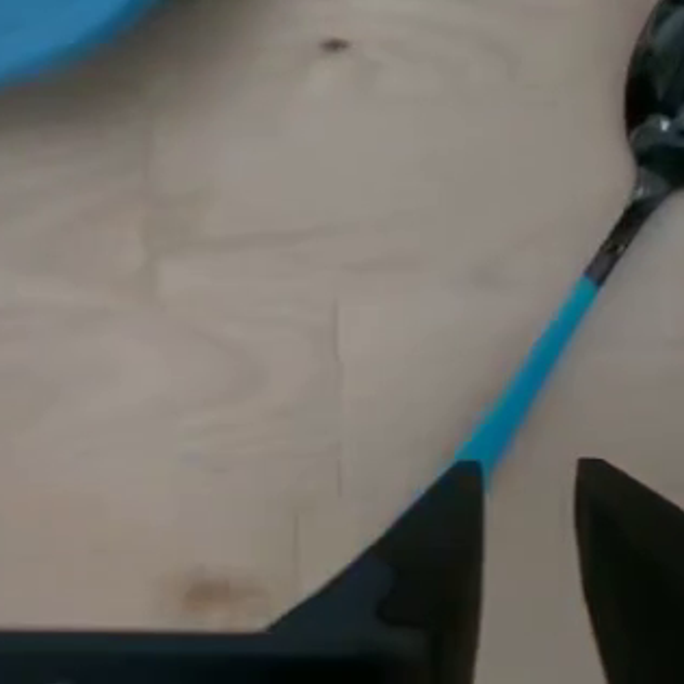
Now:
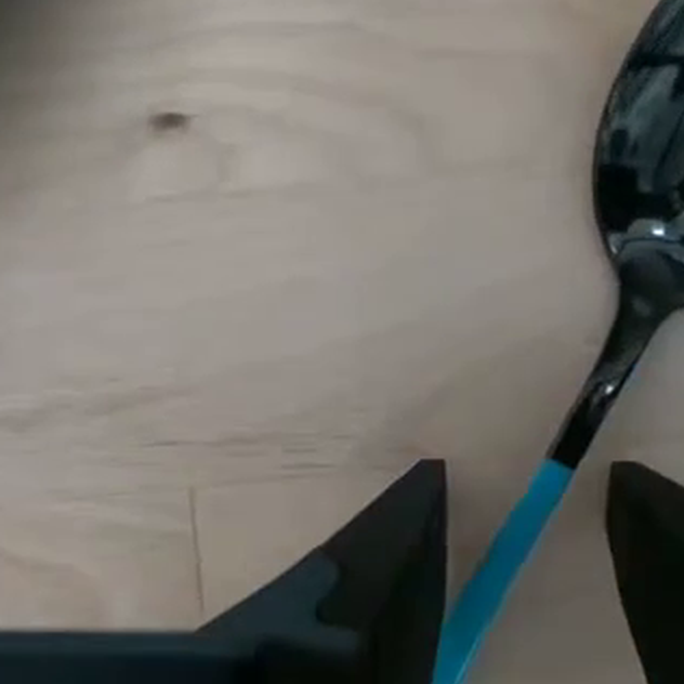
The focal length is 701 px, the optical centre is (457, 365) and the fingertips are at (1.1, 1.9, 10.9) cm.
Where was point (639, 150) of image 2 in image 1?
[659, 64]
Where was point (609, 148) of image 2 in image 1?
[639, 62]
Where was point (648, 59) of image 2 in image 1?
out of view
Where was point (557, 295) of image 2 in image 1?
[591, 175]
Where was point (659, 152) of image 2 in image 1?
[673, 67]
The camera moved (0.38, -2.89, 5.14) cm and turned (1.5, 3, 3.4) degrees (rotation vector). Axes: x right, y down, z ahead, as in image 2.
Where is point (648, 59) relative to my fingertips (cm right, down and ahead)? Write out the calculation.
Same point in image 1: out of view, so can't triangulate
Depth ~ 10.0 cm
Right of the camera = (x - centre x) * depth / focal length = (648 - 457) * 10.0 / 701 = 2.7 cm
Down from the camera = (y - centre y) * depth / focal length = (59 - 365) * 10.0 / 701 = -4.4 cm
Offset = (right, down, depth) - fingertips = (2.7, -4.4, 10.0) - (1.1, 1.9, 10.9) = (1.6, -6.3, -0.9) cm
Would closing now pinch that exact spot? no
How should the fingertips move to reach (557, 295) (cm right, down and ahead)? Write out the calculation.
Same point in image 1: (591, 175)
Lens distortion: small
With the camera's turn undone = (591, 175) rotated by (-1.5, -3, -3.4) degrees = (542, 190)
Disparity in y = 190 - 295 = -105 px
Pixels from centre = 190 - 365 = -175 px
Depth = (focal length * move down - pixels from centre * move ahead) / disparity = (701 * (-2.89) - (-175) * 5.14) / (-105) = (-2025.89 - (-899.5)) / (-105) = -1126.39 / (-105) = 10.7 cm
Right of the camera = (x - centre x) * depth / focal length = (557 - 457) * 10.7 / 701 = 1.5 cm
Down from the camera = (y - centre y) * depth / focal length = (295 - 365) * 10.7 / 701 = -1.1 cm
Offset = (right, down, depth) - fingertips = (1.5, -1.1, 10.7) - (1.1, 1.9, 10.9) = (0.4, -3.0, -0.2) cm
Would closing now pinch that exact spot? no
